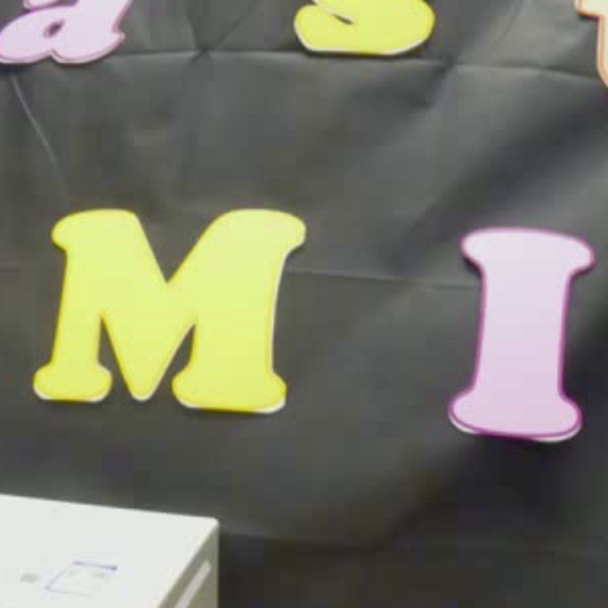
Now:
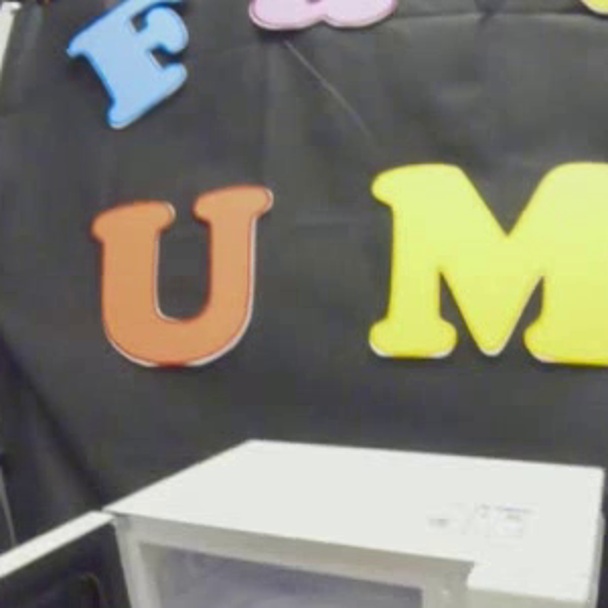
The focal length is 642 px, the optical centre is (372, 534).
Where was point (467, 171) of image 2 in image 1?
[140, 216]
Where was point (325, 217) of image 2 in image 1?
[7, 260]
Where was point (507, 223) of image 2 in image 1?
[169, 271]
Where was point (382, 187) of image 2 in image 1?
[60, 231]
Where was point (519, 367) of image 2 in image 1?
[168, 412]
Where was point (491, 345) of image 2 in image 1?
[142, 391]
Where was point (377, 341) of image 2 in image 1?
[41, 385]
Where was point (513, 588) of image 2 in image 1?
out of view
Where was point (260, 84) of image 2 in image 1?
out of view
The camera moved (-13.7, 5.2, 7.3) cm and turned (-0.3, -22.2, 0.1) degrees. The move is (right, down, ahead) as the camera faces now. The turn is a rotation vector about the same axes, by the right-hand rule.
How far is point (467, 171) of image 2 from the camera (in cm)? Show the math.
In image 1: (140, 216)
Lens distortion: too large to triangulate
Estimated depth ≈ 70.8 cm
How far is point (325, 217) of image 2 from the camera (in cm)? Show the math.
In image 1: (7, 260)
Lens distortion: too large to triangulate
Estimated depth ≈ 76.6 cm
